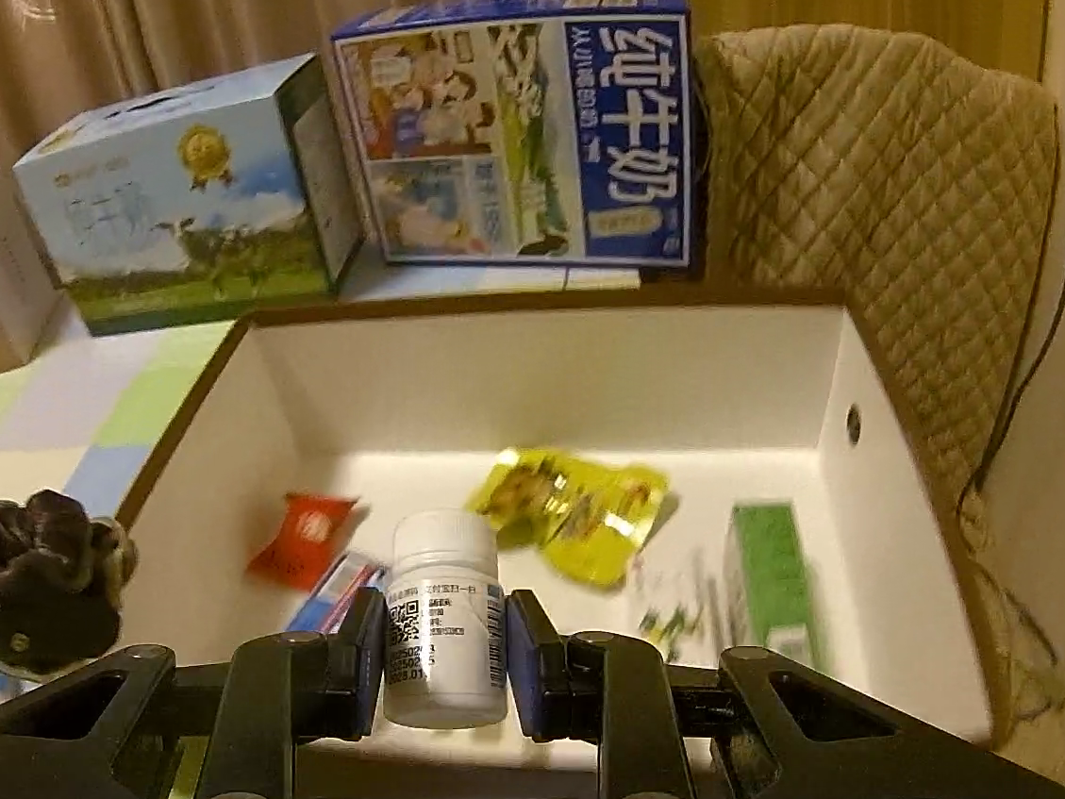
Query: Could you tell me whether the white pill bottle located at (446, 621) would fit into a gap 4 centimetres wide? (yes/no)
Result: yes
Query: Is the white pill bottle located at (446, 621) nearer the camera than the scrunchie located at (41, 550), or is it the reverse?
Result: white pill bottle
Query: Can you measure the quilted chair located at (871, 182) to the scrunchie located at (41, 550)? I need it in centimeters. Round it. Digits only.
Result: 66
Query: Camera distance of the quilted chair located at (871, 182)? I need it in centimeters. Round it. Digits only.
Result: 52
